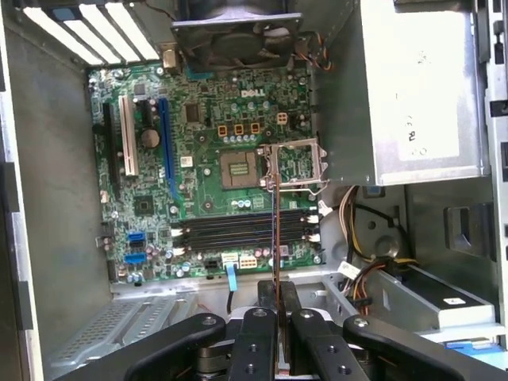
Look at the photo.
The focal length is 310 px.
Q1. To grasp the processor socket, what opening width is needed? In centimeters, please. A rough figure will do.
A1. approx. 4 cm

